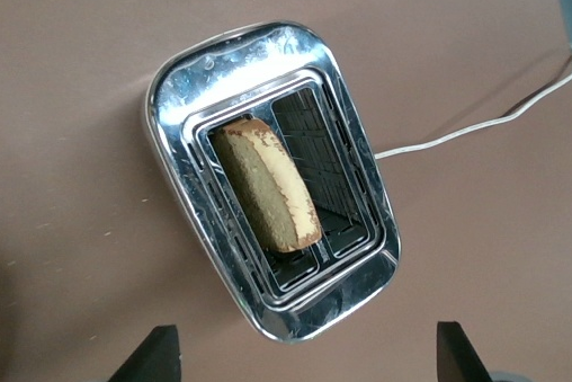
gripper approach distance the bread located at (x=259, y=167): 5.9 inches
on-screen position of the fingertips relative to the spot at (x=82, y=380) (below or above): Above
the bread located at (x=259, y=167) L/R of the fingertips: Left
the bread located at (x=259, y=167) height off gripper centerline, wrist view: 1.8 inches up
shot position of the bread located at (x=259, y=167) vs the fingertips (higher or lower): Higher
